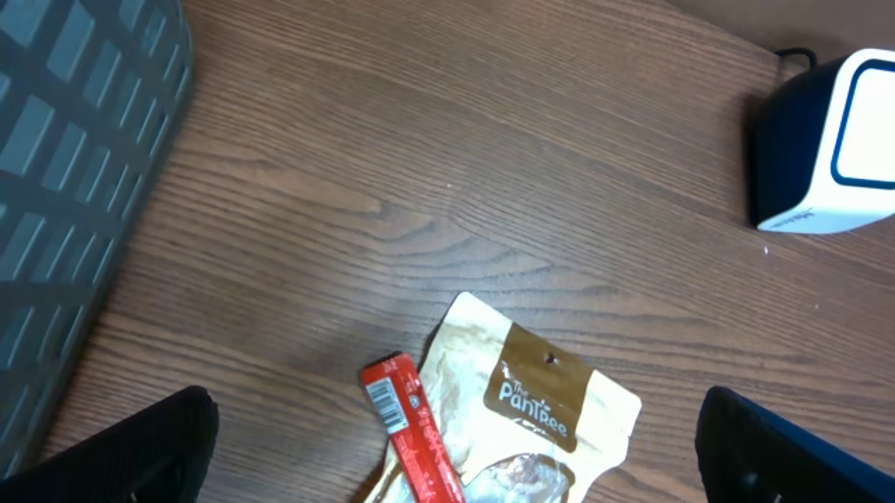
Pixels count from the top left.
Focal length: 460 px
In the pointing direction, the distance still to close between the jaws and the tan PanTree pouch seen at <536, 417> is 14.6 cm.
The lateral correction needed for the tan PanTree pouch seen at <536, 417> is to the right.
